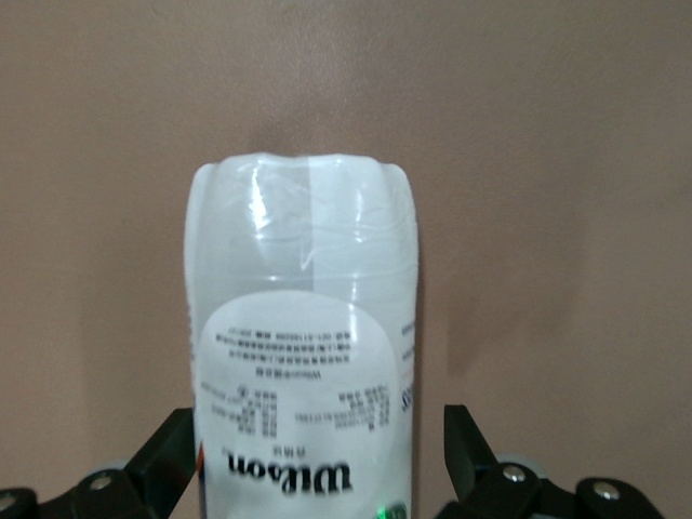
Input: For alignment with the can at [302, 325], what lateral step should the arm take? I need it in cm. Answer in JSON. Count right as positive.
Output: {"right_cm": -0.3}
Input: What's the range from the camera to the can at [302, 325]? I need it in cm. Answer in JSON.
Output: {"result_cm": 12.0}
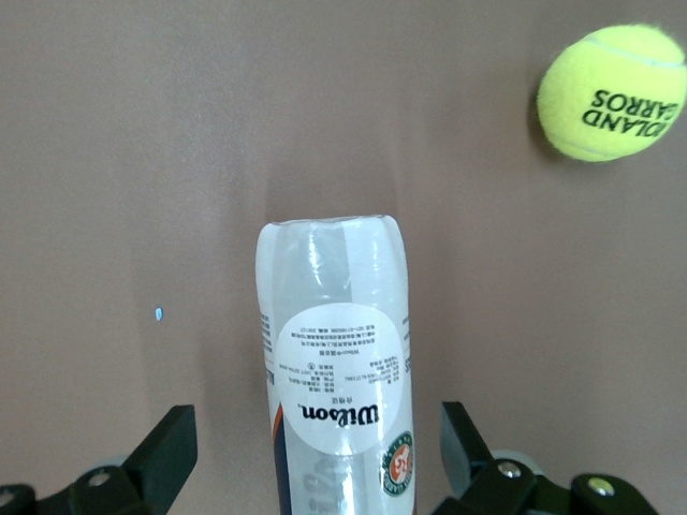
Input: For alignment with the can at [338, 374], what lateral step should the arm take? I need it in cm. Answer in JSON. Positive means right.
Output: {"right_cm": 0.8}
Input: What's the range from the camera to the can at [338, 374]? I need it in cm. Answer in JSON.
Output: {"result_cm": 17.8}
